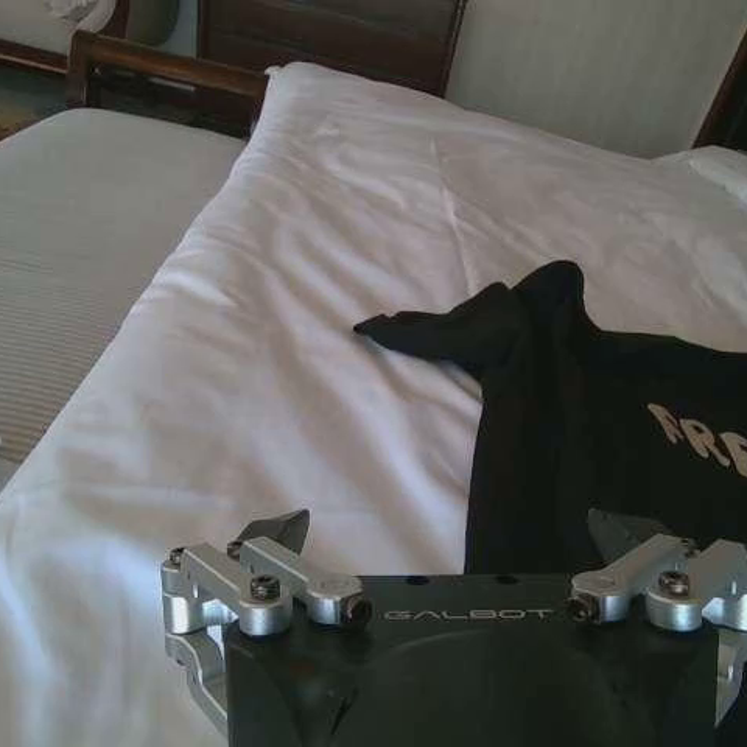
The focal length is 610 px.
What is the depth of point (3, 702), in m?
0.237
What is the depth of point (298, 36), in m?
2.712
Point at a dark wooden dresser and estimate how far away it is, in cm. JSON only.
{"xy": [385, 39], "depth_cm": 274.5}
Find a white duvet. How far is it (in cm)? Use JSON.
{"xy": [235, 405], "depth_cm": 40.2}
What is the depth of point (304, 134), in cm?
102.7
